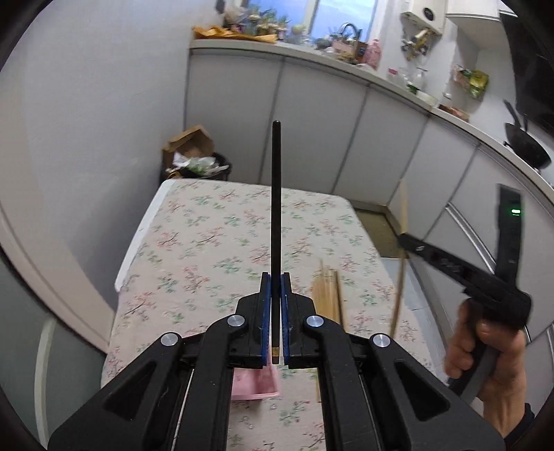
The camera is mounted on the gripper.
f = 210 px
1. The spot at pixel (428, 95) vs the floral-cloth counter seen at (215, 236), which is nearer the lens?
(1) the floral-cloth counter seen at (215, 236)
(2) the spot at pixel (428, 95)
1
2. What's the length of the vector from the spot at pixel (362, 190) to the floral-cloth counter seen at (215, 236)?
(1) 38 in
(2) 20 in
1
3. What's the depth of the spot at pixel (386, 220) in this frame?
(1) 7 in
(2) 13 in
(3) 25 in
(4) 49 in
4
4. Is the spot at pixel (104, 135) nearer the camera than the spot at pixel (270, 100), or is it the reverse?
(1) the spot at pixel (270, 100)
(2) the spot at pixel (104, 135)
2
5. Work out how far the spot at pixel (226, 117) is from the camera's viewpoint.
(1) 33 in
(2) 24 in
1
